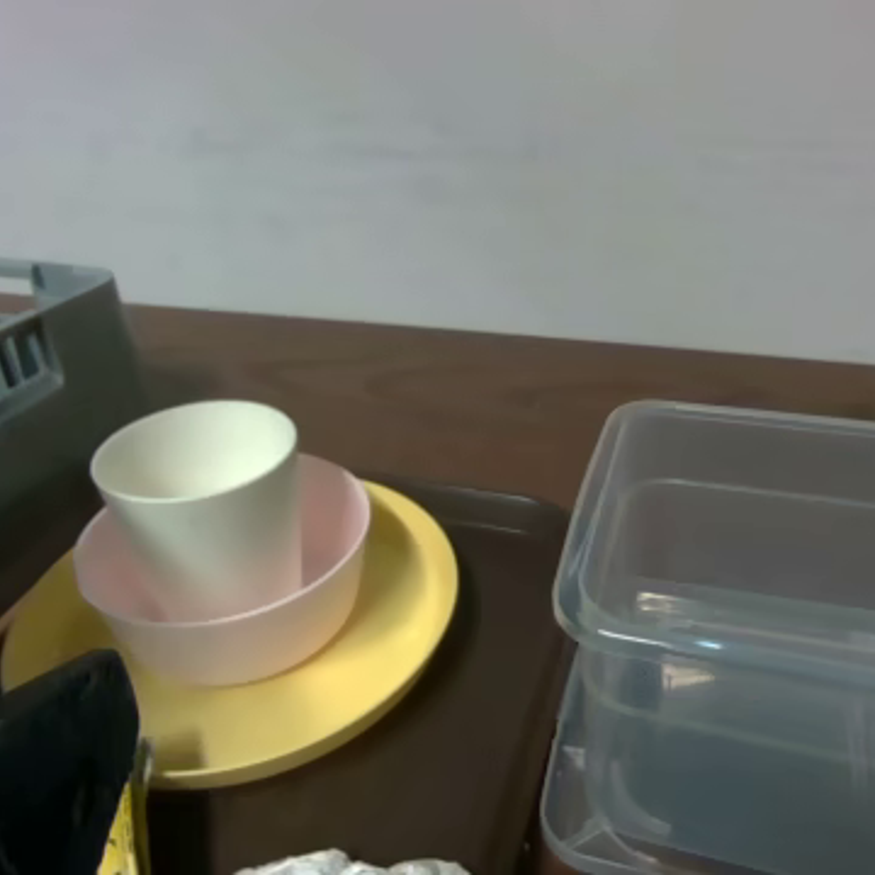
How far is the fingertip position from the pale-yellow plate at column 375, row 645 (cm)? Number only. 25
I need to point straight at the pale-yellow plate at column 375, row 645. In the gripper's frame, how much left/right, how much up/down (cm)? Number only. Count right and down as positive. (-6, 15)
